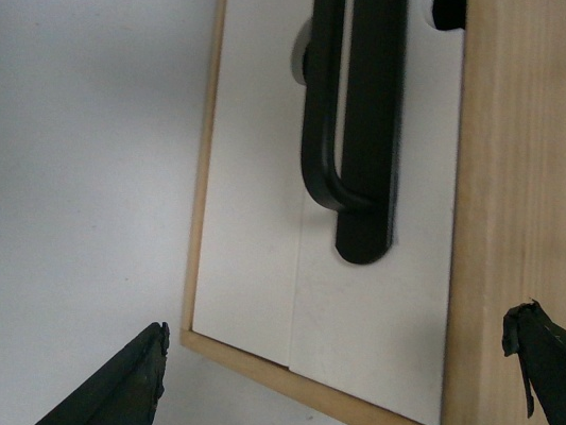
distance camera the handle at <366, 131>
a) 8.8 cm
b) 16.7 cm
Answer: b) 16.7 cm
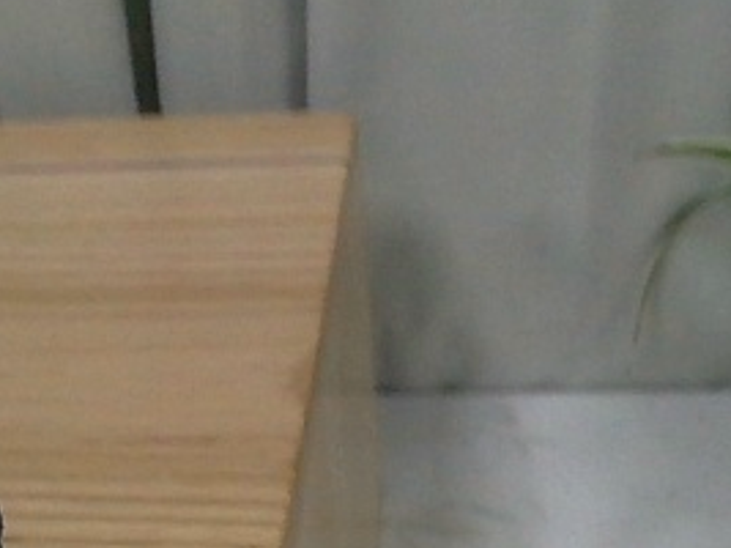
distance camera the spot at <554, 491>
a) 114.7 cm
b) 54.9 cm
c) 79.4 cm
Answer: b) 54.9 cm
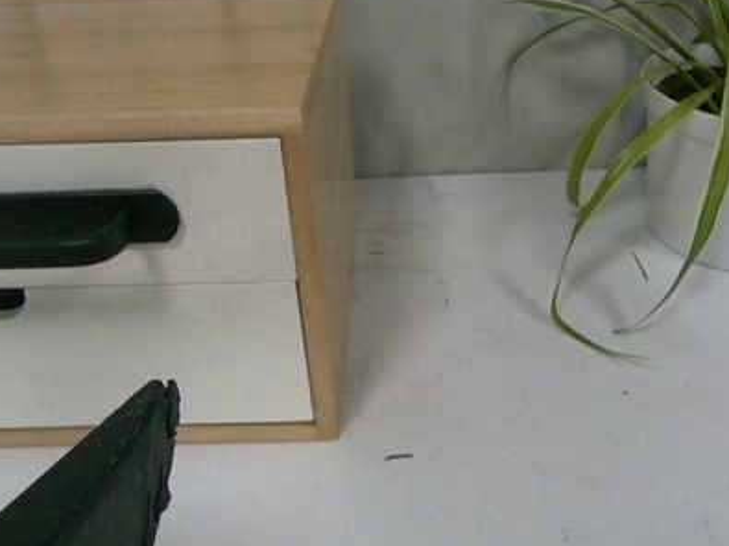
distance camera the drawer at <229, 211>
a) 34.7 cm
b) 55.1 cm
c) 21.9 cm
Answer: a) 34.7 cm
